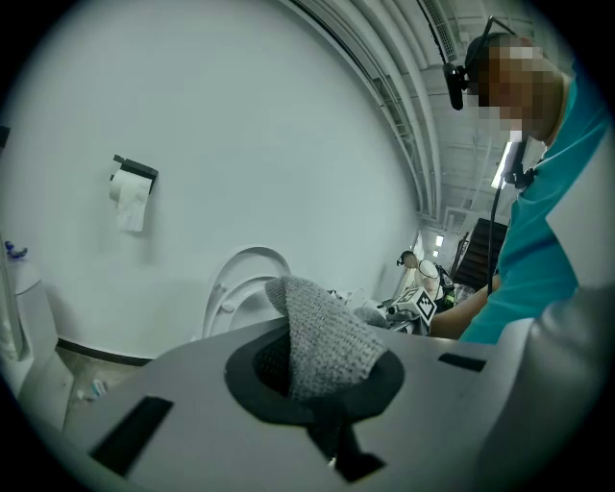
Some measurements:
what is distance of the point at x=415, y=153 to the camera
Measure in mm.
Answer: About 1463 millimetres.
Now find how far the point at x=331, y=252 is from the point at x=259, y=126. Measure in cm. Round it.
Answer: About 98 centimetres.
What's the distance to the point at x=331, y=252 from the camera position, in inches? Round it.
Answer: About 46 inches.
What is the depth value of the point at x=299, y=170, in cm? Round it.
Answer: About 79 centimetres.
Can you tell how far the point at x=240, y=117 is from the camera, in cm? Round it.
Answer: About 51 centimetres.
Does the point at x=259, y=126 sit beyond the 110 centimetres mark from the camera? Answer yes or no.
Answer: No.
